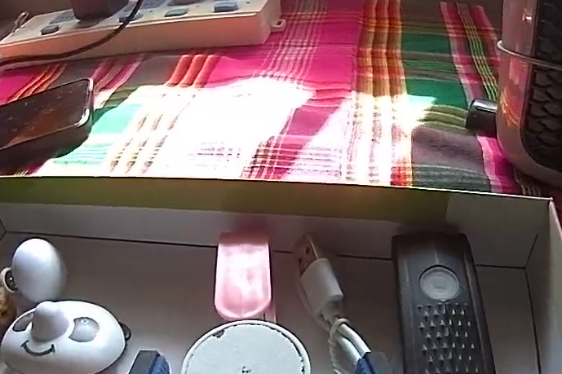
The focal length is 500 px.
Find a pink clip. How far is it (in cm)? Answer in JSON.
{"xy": [244, 289], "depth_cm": 15.5}
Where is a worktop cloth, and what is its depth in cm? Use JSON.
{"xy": [339, 102], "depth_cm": 28.0}
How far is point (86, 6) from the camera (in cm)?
38.1
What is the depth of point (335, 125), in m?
0.261
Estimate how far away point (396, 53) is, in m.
0.323
